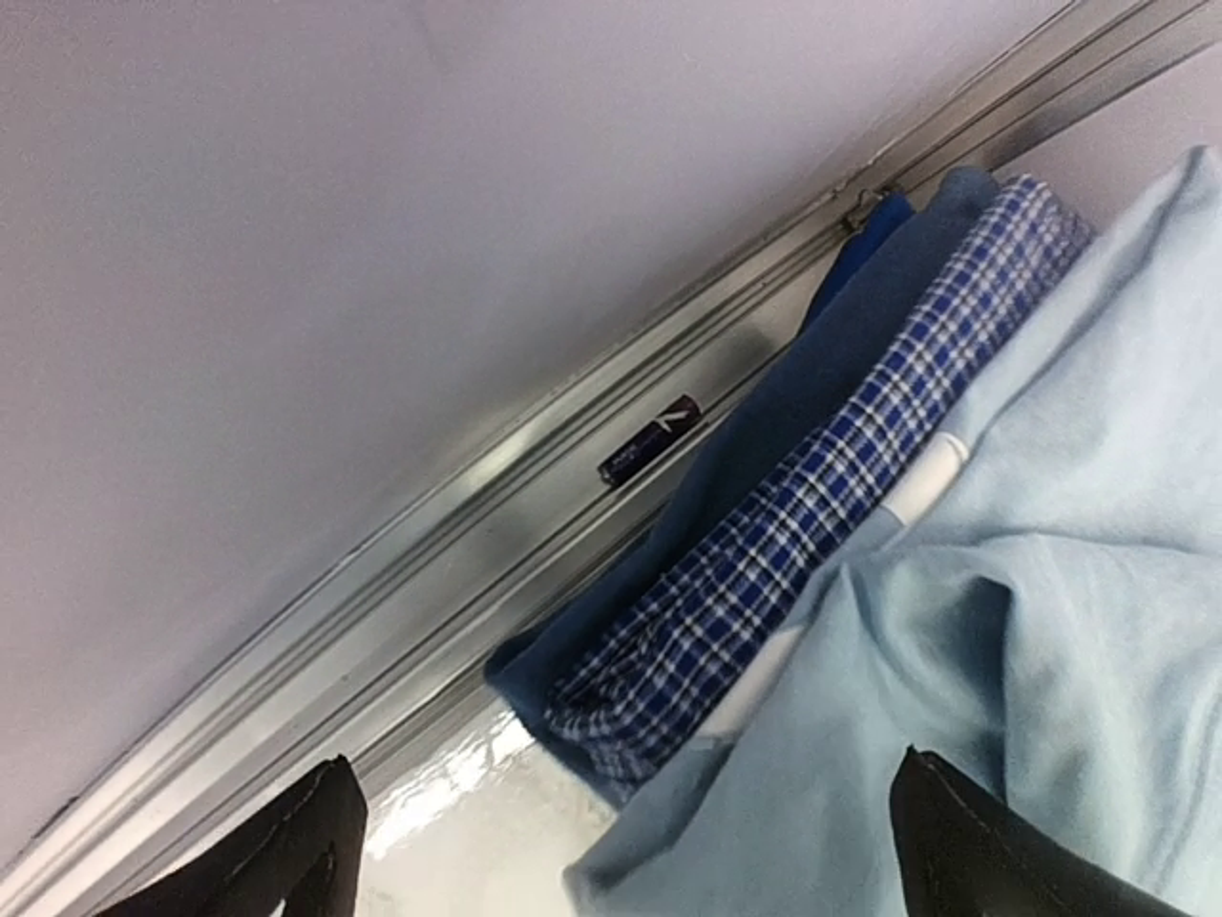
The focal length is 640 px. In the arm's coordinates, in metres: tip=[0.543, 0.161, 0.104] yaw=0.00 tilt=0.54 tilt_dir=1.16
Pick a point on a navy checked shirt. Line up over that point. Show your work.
Navy checked shirt: pixel (659, 669)
Where the gripper would land: (601, 756)
Offset right in the image ≈ 0.010 m
Offset up in the image ≈ 0.018 m
Image right, in the arm's axes = (cos(yaw), sin(yaw)) = (cos(0.00), sin(0.00)) = (1.000, 0.000)
Image up, in the arm's axes = (-sin(yaw), cos(yaw)) = (0.000, 1.000)
Move = offset right · image right + offset up · image up = 0.010 · (1.000, 0.000) + 0.018 · (0.000, 1.000) = (0.010, 0.018) m
New position = tip + move = (0.543, 0.161) + (0.010, 0.018) = (0.553, 0.179) m
Distance to move = √(0.010² + 0.018²) = 0.021 m
Already lined up (within 0.02 m)? 0.021 ≥ 0.02, so no
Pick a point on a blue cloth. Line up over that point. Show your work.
Blue cloth: pixel (825, 363)
Where the gripper would land: (601, 756)
Offset right in the image ≈ 0.057 m
Offset up in the image ≈ 0.080 m
Image right, in the arm's axes = (cos(yaw), sin(yaw)) = (cos(0.00), sin(0.00)) = (1.000, 0.000)
Image up, in the arm's axes = (-sin(yaw), cos(yaw)) = (0.000, 1.000)
Move = offset right · image right + offset up · image up = 0.057 · (1.000, 0.000) + 0.080 · (0.000, 1.000) = (0.057, 0.080) m
New position = tip + move = (0.543, 0.161) + (0.057, 0.080) = (0.600, 0.241) m
Distance to move = √(0.057² + 0.080²) = 0.098 m
Already lined up (within 0.02 m)? 0.098 ≥ 0.02, so no
